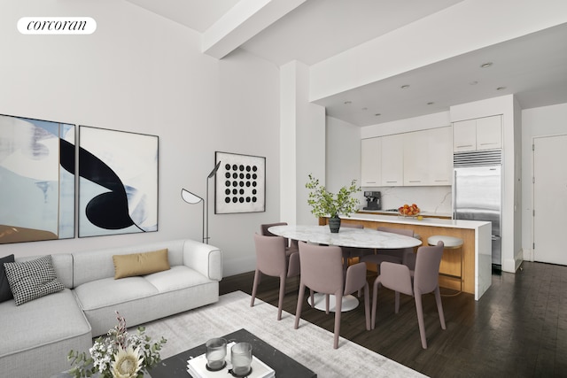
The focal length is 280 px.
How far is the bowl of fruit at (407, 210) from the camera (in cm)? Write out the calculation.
Edge pixels: (397, 210), (420, 210)
True span ≈ 31.4 cm
Apparent span = 420 - 397 = 23 px
Depth = focal length * true span / apparent span = 280 * 31.4 / 23 = 382.3 cm
